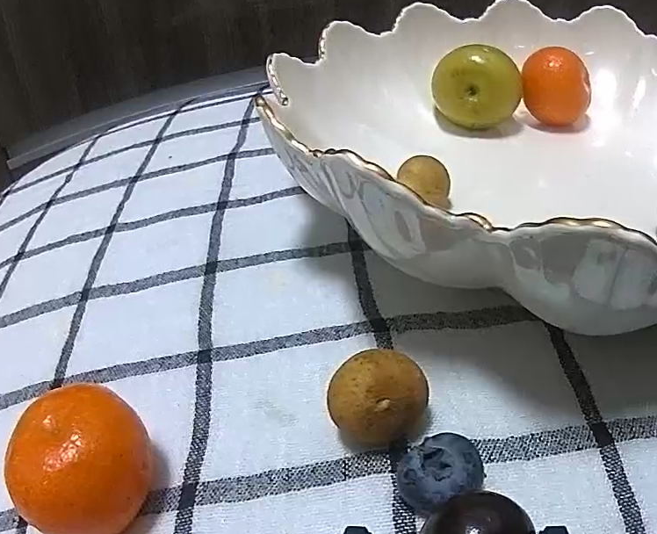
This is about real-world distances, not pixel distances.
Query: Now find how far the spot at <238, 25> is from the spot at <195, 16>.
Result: 5 centimeters
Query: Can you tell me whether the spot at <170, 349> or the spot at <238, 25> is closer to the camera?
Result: the spot at <170, 349>
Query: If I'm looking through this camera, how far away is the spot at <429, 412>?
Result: 15 centimeters
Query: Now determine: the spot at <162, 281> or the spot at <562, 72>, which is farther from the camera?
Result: the spot at <562, 72>
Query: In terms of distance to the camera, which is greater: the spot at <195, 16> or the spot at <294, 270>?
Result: the spot at <195, 16>
